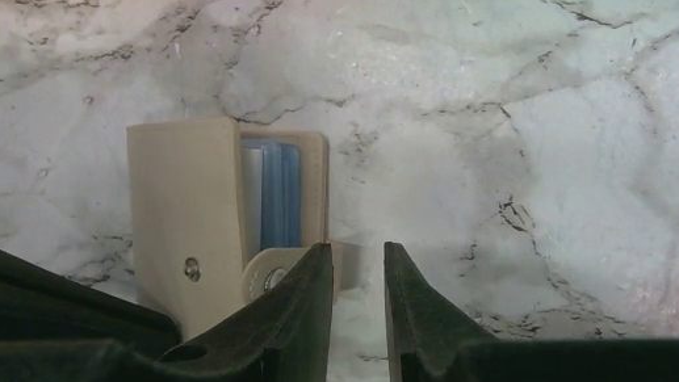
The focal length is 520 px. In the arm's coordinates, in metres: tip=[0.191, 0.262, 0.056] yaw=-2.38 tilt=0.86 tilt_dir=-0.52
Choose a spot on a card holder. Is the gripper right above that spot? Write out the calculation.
Card holder: at (197, 271)
Spot straight below the gripper: (398, 236)
Gap right in the picture ≈ -0.063 m
Gap up in the picture ≈ -0.010 m
Picture right, in the arm's axes = (cos(yaw), sin(yaw)) = (cos(-2.38), sin(-2.38)) = (-0.724, -0.690)
Picture up, in the arm's axes = (-sin(yaw), cos(yaw)) = (0.690, -0.724)
Move = gap right · picture right + gap up · picture up = -0.063 · (-0.724, -0.690) + (-0.010) · (0.690, -0.724) = (0.039, 0.051) m
New position = tip + move = (0.191, 0.262) + (0.039, 0.051) = (0.230, 0.313) m
Distance to move = √(0.039² + 0.051²) = 0.064 m
Lined up (within 0.02 m)? 0.064 ≥ 0.02, so no
